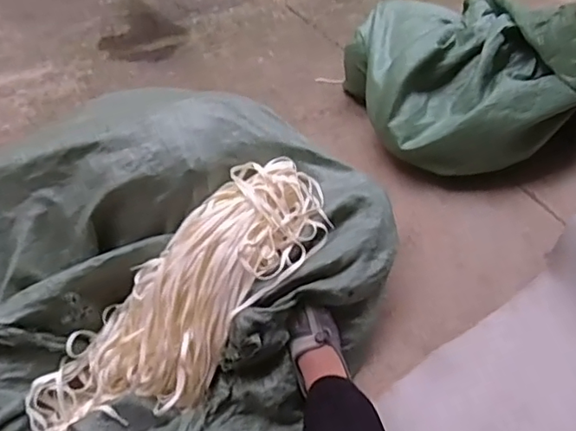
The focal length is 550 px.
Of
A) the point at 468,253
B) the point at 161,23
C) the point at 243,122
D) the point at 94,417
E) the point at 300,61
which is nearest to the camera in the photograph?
the point at 94,417

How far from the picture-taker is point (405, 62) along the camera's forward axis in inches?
49.58

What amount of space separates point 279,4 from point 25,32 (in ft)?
2.70

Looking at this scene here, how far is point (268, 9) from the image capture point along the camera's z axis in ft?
6.50

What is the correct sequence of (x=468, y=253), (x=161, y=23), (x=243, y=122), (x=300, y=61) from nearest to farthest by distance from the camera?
(x=243, y=122), (x=468, y=253), (x=300, y=61), (x=161, y=23)

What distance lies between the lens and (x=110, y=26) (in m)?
1.88

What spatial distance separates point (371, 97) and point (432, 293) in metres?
0.51

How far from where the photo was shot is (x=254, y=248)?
88.0 cm

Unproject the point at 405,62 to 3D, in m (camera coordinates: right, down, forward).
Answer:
(0.281, -0.367, 1.259)

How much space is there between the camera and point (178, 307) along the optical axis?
34.98 inches

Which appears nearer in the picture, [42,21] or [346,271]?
[346,271]

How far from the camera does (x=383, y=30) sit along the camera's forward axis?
54.97 inches

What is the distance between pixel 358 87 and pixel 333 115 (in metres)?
0.11

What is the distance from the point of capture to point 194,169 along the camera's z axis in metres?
0.91

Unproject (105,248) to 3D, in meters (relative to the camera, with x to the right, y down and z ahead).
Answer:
(-0.286, 0.050, 0.949)

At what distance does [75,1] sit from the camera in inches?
78.41

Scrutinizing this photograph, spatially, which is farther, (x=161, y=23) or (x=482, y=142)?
(x=161, y=23)

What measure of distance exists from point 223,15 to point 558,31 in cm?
116.9

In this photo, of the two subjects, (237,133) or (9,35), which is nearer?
(237,133)

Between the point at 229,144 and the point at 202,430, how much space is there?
44.2 cm

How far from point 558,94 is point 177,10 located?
1.33 metres

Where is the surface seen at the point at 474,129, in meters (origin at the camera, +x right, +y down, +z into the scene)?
(0.426, -0.197, 1.190)

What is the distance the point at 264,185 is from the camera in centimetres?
91.2
